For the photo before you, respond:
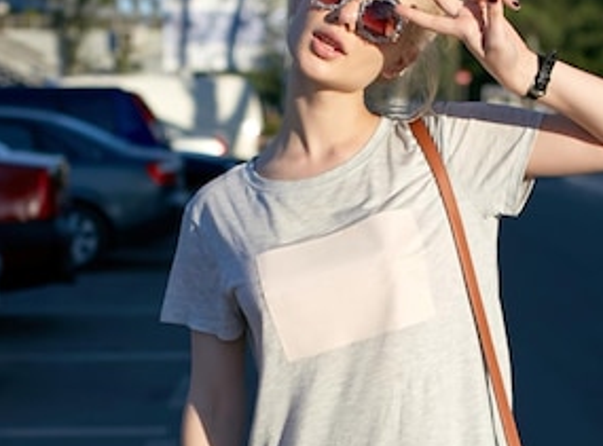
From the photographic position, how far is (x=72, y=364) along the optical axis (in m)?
12.2

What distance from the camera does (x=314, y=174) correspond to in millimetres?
2662

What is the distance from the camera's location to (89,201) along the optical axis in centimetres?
1862

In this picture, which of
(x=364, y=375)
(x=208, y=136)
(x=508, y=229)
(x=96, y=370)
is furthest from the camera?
(x=208, y=136)

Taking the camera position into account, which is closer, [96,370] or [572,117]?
[572,117]

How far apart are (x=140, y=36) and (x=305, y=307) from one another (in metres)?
74.7

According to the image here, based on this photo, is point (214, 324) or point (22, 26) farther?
point (22, 26)

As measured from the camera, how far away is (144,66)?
7404cm

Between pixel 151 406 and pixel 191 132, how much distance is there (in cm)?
2082

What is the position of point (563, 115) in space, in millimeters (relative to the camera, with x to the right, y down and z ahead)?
(383, -158, 2730)

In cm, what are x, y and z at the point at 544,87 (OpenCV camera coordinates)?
(34, -19, 264)

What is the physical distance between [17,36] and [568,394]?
57078 mm

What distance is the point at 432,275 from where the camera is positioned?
2.59m

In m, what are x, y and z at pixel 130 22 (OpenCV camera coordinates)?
(-6.73, -7.89, 74.19)

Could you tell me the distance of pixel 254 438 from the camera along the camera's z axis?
265 cm

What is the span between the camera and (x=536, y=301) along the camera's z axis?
49.3 ft

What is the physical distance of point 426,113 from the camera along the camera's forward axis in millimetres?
2742

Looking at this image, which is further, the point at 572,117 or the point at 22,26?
the point at 22,26

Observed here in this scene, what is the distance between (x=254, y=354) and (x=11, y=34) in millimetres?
63729

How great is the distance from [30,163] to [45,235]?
56 centimetres

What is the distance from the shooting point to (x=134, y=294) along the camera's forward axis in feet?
55.0

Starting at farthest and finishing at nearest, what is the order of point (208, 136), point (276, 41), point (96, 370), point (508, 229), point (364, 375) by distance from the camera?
point (276, 41)
point (208, 136)
point (508, 229)
point (96, 370)
point (364, 375)

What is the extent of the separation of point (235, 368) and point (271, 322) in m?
0.22
